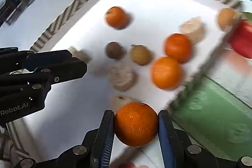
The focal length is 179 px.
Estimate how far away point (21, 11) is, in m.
2.976
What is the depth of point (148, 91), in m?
0.197
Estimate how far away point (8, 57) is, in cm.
15.4
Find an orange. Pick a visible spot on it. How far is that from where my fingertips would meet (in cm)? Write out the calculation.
Where the fingertips would meet: pixel (134, 119), depth ≈ 12.9 cm
Orange: pixel (136, 128), depth ≈ 10.8 cm
Ahead = object depth - fingertip depth = 10.8 - 12.9 = -2.1 cm
Right of the fingertips ≈ 0.1 cm
Down from the fingertips ≈ -0.1 cm
Distance = sqrt(ahead^2 + right^2 + down^2) = sqrt((-2.1)^2 + 0.1^2 + (-0.1)^2) = 2.1 cm
